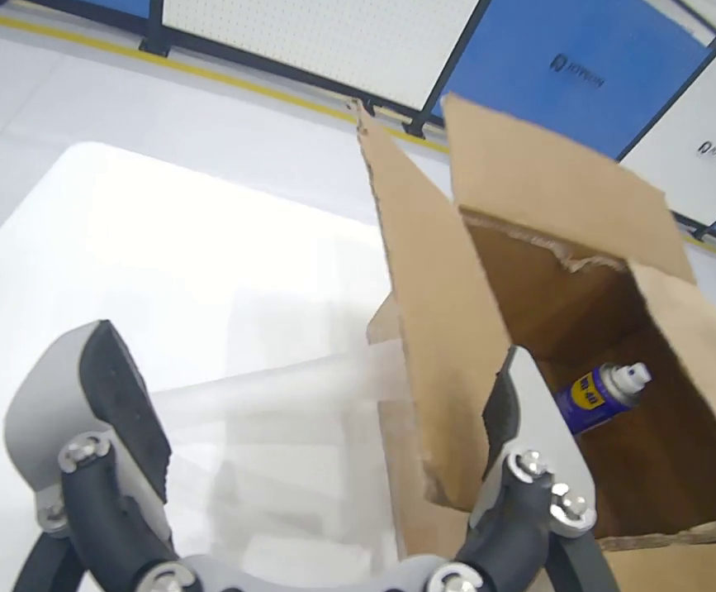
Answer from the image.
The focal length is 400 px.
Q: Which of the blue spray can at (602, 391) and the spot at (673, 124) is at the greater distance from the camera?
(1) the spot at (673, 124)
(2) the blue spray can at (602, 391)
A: 1
